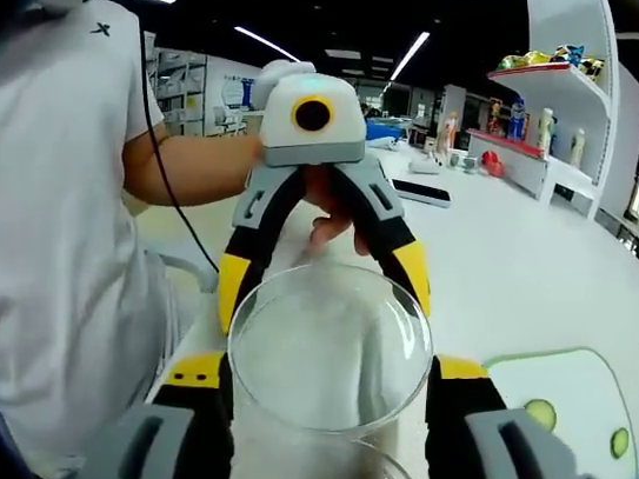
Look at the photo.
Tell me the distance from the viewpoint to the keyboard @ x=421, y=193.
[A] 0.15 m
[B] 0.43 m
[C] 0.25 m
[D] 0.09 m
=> B
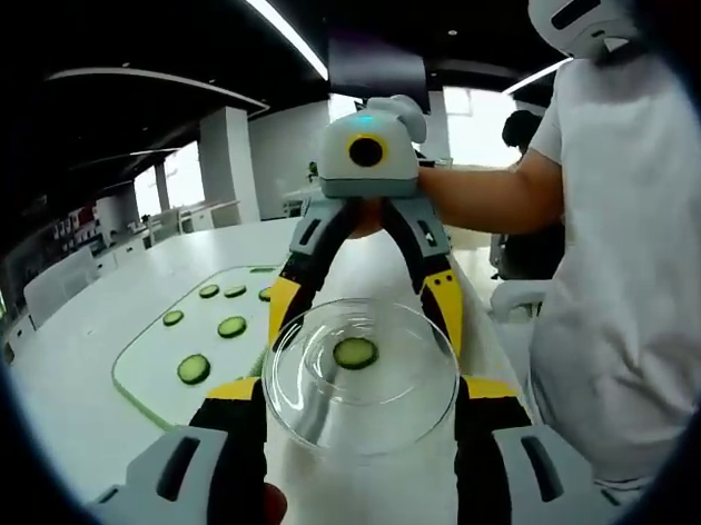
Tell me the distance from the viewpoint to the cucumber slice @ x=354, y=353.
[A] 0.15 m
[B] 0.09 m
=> A
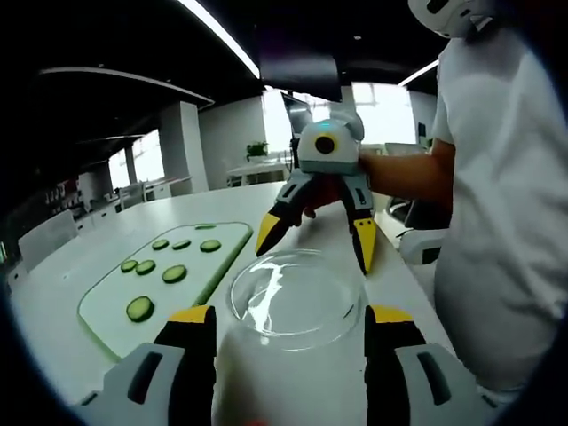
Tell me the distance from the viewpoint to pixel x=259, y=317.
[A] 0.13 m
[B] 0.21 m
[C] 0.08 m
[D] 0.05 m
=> A
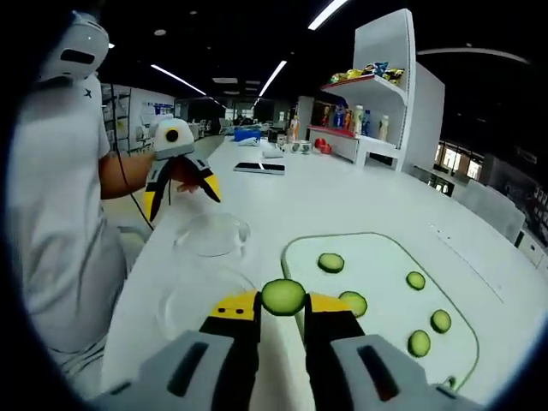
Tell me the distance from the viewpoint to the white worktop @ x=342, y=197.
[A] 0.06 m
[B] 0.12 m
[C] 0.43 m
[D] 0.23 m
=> C
